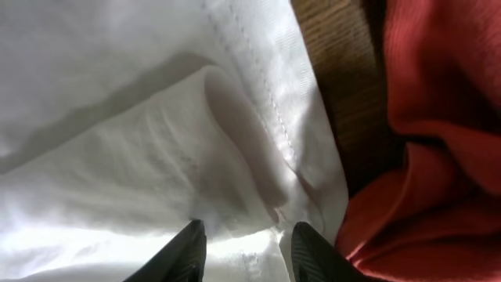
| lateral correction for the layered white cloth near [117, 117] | Left 46 mm. |
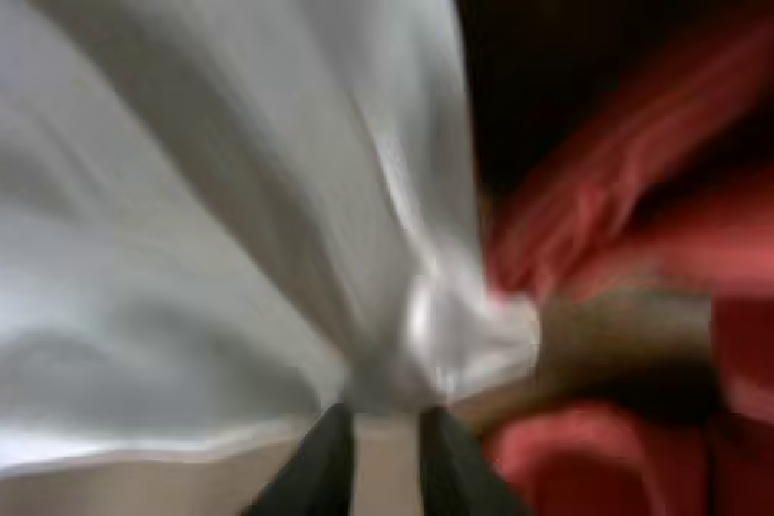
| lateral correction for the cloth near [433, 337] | Right 11 mm. |
